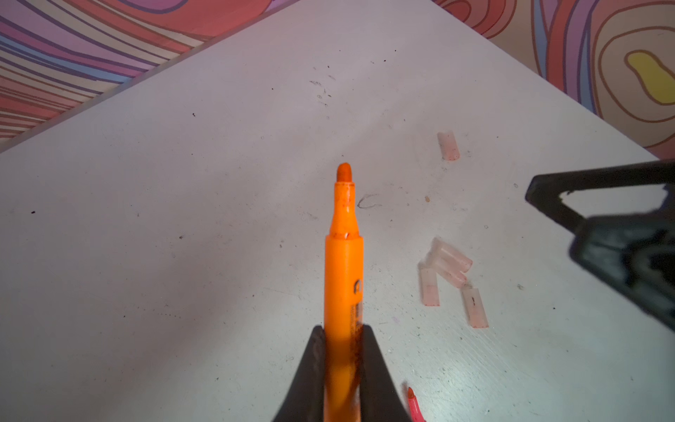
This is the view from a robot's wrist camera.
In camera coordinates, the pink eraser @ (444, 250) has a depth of 27.2 centimeters.
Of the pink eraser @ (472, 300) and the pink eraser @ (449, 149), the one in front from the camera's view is the pink eraser @ (472, 300).
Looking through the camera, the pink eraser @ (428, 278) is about 25.2 centimeters away.
